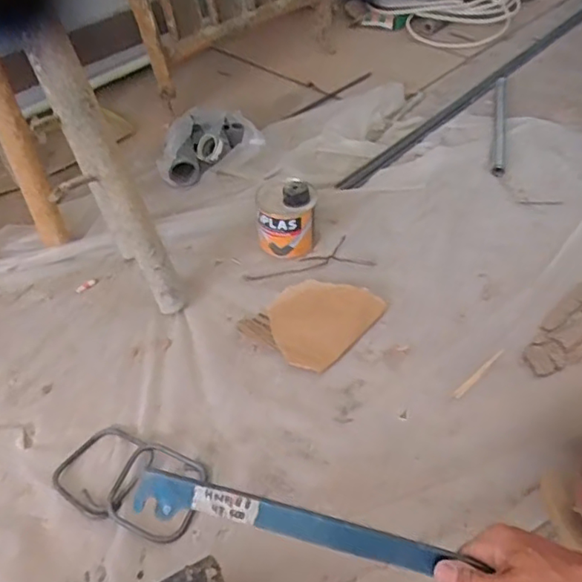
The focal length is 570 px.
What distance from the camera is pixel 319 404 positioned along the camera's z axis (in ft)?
2.392

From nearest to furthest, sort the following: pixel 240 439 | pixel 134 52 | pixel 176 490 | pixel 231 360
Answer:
pixel 176 490
pixel 240 439
pixel 231 360
pixel 134 52

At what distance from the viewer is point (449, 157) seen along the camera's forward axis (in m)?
1.074

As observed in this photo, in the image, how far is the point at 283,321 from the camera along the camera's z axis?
820mm

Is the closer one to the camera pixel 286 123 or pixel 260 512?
pixel 260 512

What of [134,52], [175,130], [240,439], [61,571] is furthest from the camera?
[134,52]

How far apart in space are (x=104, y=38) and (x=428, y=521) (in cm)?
107.7

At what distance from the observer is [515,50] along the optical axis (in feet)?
4.596

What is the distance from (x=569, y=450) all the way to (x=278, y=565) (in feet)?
1.223

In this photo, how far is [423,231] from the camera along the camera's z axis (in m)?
0.947

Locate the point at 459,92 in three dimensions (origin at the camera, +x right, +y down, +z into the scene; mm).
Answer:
(378, -444, 1275)

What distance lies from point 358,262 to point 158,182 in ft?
1.289

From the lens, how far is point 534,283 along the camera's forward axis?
86.2 cm

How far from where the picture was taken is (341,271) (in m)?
0.884

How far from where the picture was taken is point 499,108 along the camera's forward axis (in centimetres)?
118.5

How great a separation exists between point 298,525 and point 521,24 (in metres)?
1.462

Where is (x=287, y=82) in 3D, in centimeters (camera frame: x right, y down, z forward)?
(-0.8, -49.1, 133.6)

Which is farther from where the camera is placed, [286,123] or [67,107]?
[286,123]

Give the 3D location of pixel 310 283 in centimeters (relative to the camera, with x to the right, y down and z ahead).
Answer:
(2.9, -1.2, 85.6)

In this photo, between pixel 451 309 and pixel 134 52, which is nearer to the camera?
pixel 451 309

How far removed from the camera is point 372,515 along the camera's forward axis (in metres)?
0.624

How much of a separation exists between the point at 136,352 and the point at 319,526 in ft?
1.431

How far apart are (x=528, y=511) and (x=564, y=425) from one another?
13.7cm
